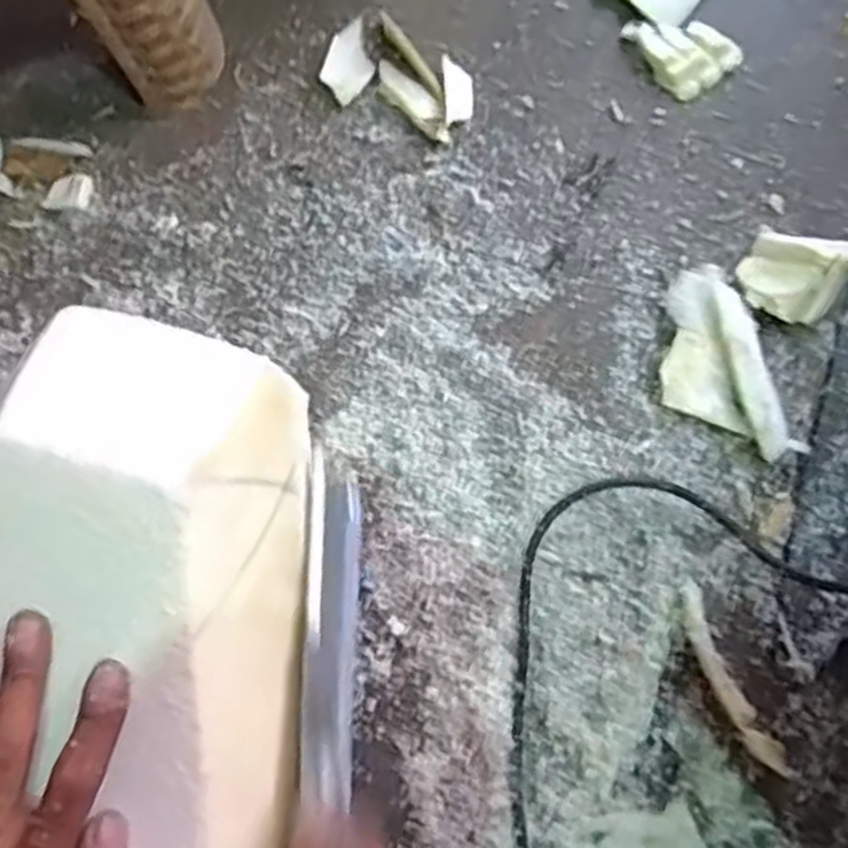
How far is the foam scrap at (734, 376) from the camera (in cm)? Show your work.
Opposite edges: (705, 266), (767, 462)
Actual size: about 12.8 cm
Size in the image = sqrt((767 - 705)^2 + (462 - 266)^2) = 206 px
Focal length: about 850 px
Distance from the camera = focal length * actual size / size in the image = 850 * 12.8 / 206 = 52.8 cm
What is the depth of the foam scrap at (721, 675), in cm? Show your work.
Opposite edges: (682, 586), (783, 778)
Actual size: about 12.3 cm
Size in the image = sqrt((783 - 682)^2 + (778 - 586)^2) = 217 px
Distance from the camera = focal length * actual size / size in the image = 850 * 12.3 / 217 = 48.2 cm
